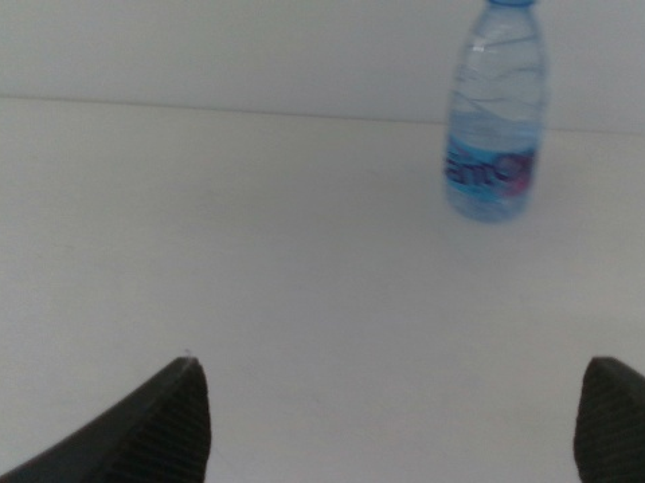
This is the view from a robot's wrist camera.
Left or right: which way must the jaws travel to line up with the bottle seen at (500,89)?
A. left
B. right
B.
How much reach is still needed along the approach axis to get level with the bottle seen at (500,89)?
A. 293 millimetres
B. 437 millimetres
A.
